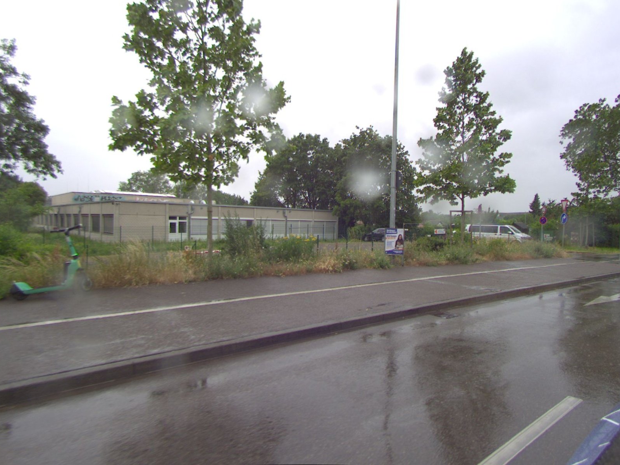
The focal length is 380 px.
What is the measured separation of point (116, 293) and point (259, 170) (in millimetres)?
66051

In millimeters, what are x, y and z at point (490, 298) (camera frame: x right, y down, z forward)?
(3996, 1413, 8580)

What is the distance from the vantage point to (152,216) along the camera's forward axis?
3810 centimetres

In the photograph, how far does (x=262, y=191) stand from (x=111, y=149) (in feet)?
190

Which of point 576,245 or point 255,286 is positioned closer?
point 255,286

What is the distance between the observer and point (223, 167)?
10.00 meters

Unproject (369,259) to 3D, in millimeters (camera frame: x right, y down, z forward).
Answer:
(1960, 846, 12674)

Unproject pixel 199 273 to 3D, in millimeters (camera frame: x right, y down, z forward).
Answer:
(-2548, 911, 8830)

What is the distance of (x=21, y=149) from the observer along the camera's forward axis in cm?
2624

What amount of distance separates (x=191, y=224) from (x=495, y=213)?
43912mm

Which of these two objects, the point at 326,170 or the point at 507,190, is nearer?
the point at 507,190

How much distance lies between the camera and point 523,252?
60.3 ft

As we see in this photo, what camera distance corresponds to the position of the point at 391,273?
36.0ft

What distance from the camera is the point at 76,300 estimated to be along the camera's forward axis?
6360 millimetres

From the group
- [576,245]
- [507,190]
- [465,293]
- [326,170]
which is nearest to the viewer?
[465,293]

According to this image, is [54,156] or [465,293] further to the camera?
[54,156]

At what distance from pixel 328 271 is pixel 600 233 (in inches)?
1489

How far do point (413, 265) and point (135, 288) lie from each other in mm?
8783

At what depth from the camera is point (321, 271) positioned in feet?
35.4

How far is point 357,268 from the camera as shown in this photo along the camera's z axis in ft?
38.4

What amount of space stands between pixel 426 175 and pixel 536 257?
21.3ft

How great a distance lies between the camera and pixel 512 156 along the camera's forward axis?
1592cm

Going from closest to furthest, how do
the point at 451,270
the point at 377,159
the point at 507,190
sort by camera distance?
1. the point at 451,270
2. the point at 507,190
3. the point at 377,159
